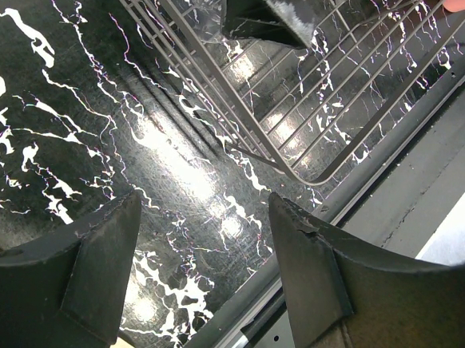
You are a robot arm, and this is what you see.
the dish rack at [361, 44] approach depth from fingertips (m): 0.275
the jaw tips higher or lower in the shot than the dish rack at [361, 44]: lower
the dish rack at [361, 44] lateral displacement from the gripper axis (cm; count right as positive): 18.7
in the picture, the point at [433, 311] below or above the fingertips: below
